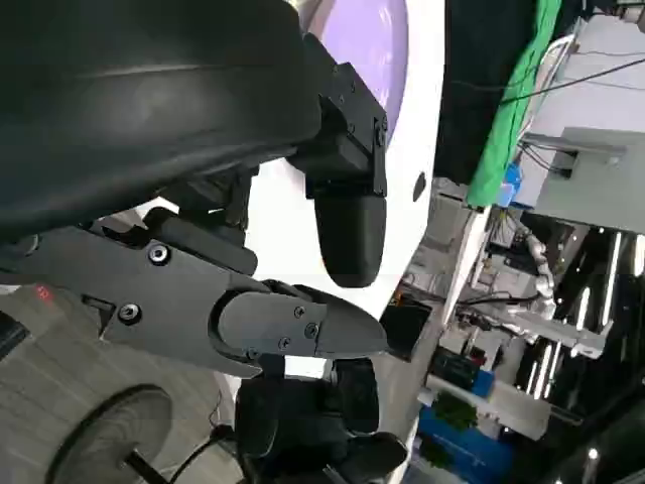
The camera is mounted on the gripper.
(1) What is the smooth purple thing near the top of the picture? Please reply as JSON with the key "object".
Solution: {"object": "plate"}
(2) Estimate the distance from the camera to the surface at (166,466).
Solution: 1.39 meters
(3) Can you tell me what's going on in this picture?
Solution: A sideways view from a robot's wrist shows black and grey gripper fingers over a white table, with a cluttered workshop-like room in the background.
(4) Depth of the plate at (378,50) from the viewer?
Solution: 0.40 meters
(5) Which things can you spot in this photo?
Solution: Gripper fingers, a white table, a purple plate, green fabric, a robot arm, ceiling lights and a round black stand base on the floor.
